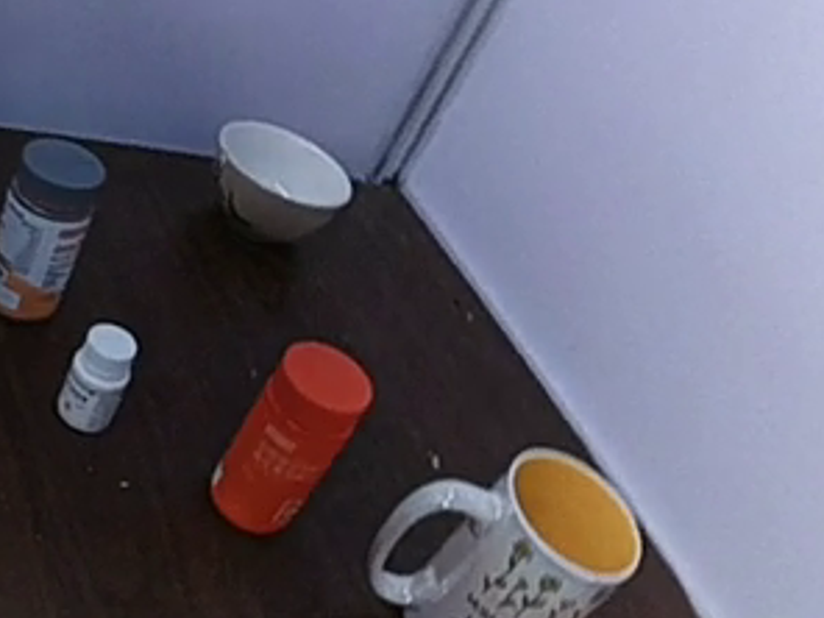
If I want to set a napkin beside the lid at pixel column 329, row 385 on the side facing the small white bottle at pixel column 93, row 388, which side of the lid is that in the image, right or left?
Left
Which of the small white bottle at pixel column 93, row 388 or the lid would a right-to-left scan of the image pass over second?
The small white bottle
